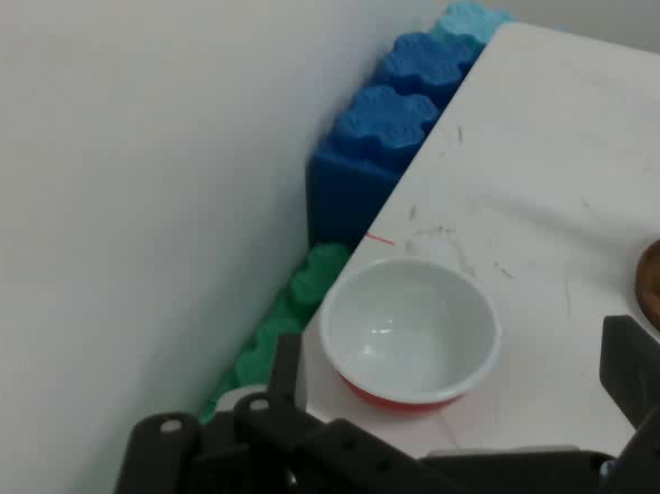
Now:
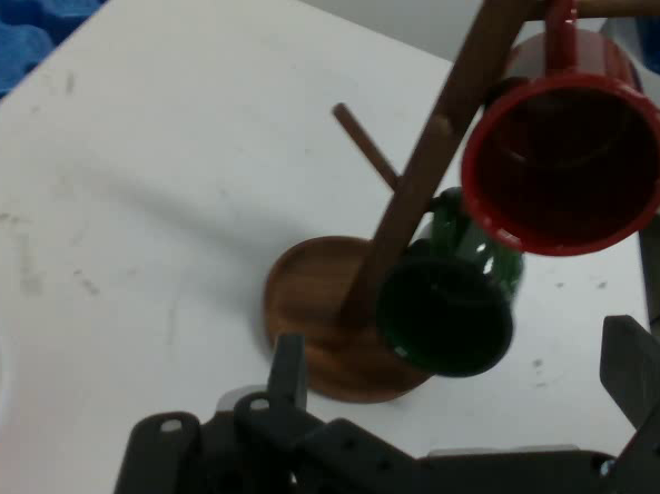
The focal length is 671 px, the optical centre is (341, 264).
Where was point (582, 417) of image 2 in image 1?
out of view
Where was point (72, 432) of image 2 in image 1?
[516, 367]
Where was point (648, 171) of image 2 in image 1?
out of view
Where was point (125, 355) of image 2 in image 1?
[539, 320]
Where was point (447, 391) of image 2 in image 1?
out of view
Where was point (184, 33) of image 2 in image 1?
[532, 85]
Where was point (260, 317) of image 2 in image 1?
[632, 296]
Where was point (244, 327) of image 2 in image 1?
[621, 303]
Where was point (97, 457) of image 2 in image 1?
[535, 384]
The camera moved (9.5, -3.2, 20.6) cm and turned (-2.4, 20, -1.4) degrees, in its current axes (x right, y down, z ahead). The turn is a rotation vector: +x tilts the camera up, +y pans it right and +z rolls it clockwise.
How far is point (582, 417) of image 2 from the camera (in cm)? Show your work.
Same point in image 1: out of view, so can't triangulate
Depth ≈ 51.0 cm
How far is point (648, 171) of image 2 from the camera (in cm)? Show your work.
Same point in image 1: out of view, so can't triangulate
Depth ≈ 33.2 cm
